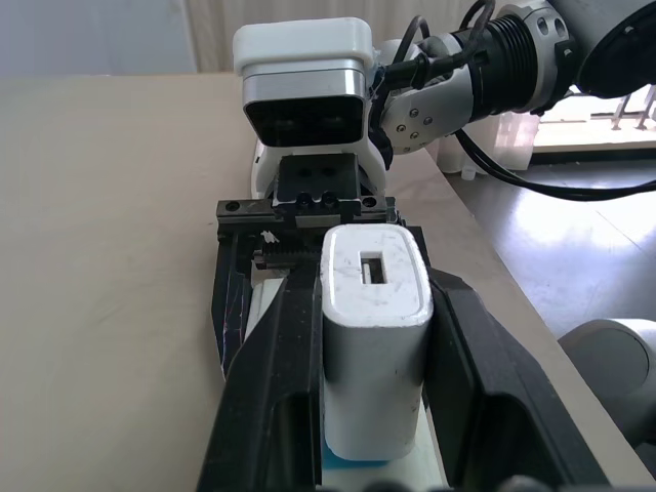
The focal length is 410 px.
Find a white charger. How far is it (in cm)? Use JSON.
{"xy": [374, 339], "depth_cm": 7.5}
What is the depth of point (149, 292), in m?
0.227
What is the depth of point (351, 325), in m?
0.073
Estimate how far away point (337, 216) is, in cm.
16.1
